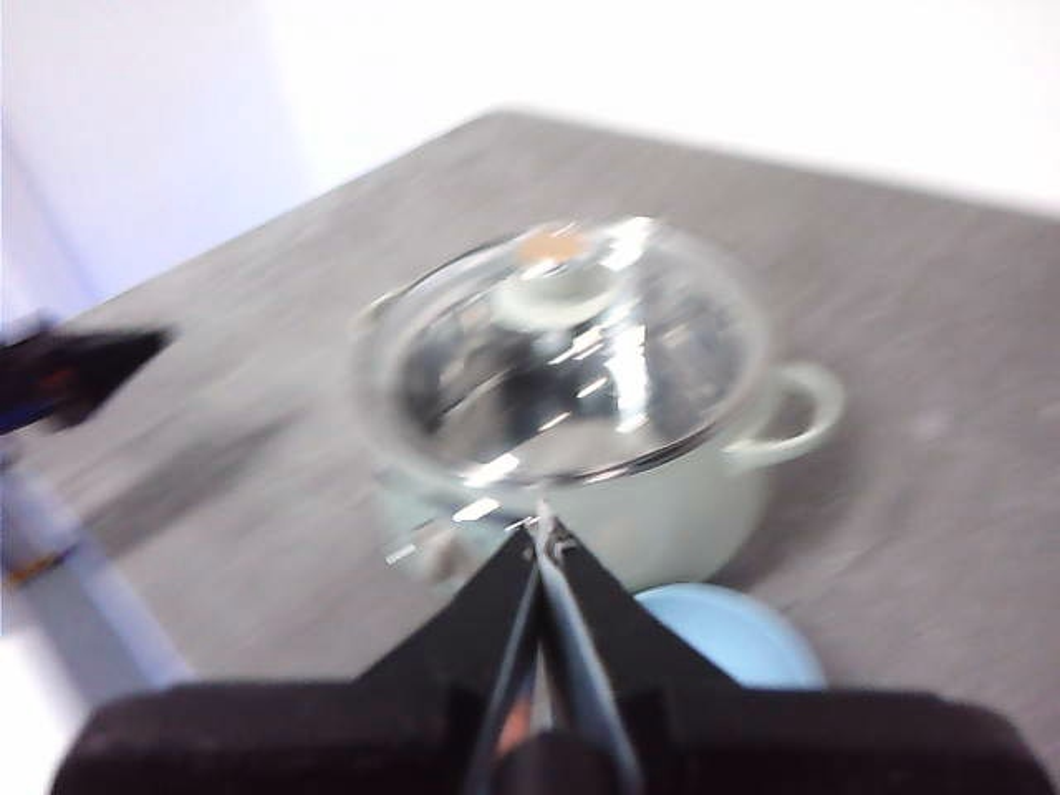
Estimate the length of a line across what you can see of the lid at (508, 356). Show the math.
Actual size ≈ 22.8 cm
Endpoints: (362, 368), (766, 337)
Apparent size = √((766 - 362)² + (368 - 337)²) = 405 px
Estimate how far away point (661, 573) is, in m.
0.40
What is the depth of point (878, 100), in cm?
75.5
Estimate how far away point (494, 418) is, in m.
0.50
